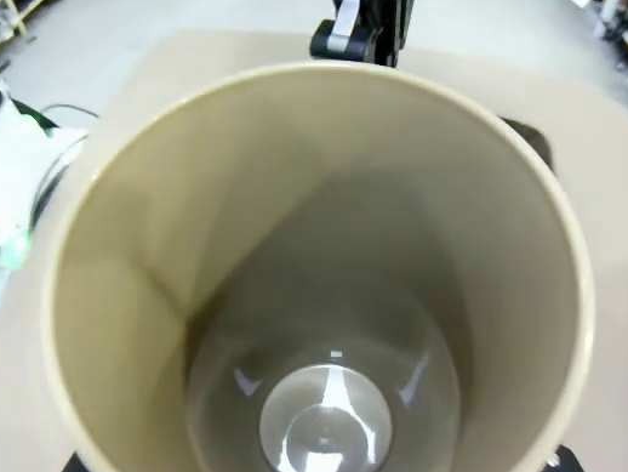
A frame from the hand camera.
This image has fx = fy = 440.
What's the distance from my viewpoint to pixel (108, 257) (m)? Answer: about 0.096 m
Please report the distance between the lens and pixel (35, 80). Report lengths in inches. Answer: about 74.3 in
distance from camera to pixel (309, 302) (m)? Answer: about 0.155 m
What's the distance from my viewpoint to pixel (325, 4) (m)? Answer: about 2.041 m
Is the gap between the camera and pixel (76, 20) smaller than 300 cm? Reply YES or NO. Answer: YES
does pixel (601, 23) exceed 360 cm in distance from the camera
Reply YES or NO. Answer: NO
